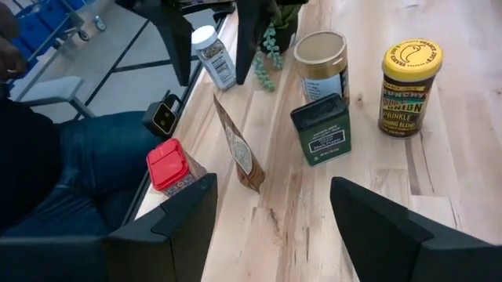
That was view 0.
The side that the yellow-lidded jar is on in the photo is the right.
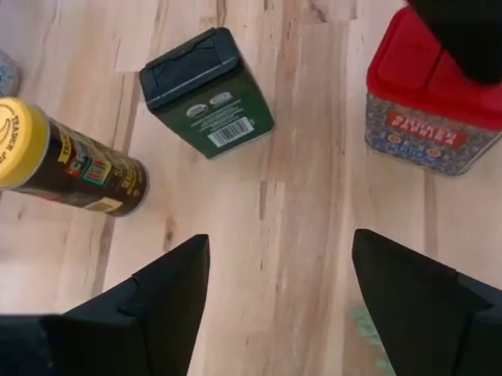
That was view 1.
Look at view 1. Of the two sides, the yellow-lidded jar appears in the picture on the left.
